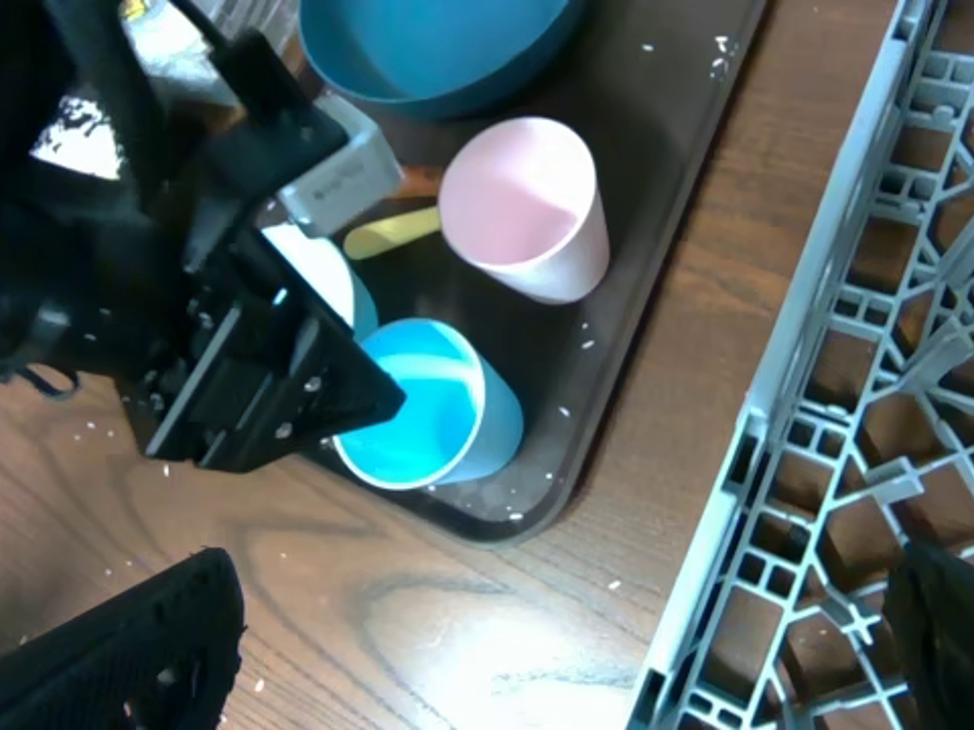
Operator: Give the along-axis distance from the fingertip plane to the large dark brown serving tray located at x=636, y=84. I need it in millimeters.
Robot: Around 359 millimeters
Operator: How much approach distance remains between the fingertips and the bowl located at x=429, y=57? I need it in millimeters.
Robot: Around 417 millimeters
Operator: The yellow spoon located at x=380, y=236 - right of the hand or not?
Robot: No
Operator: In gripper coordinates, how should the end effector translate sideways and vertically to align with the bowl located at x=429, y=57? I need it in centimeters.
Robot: Left by 8.6 centimeters; up by 7.4 centimeters
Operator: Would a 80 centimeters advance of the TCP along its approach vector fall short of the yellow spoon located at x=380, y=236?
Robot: No
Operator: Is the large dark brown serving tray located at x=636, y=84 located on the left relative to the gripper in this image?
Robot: No
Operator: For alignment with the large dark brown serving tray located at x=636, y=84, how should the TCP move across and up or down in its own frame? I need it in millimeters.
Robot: Right by 48 millimeters; up by 59 millimeters
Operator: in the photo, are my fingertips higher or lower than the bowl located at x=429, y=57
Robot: Lower
